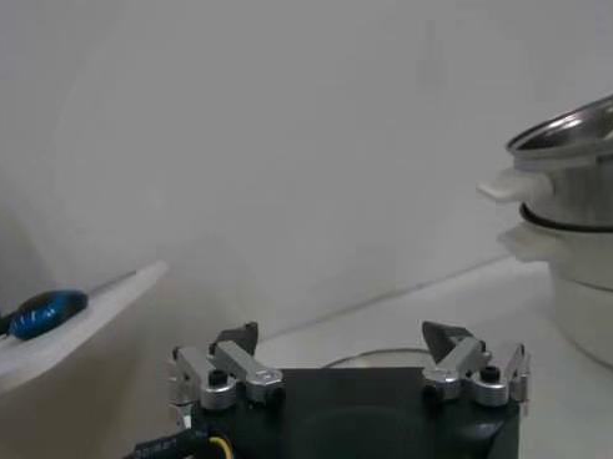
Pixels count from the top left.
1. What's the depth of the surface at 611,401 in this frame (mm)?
339mm
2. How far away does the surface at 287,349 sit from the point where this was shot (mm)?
669mm
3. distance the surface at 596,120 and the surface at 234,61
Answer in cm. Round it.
51cm
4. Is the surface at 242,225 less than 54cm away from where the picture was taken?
nope
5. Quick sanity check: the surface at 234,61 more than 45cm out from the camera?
yep
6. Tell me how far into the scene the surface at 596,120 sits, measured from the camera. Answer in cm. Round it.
47cm
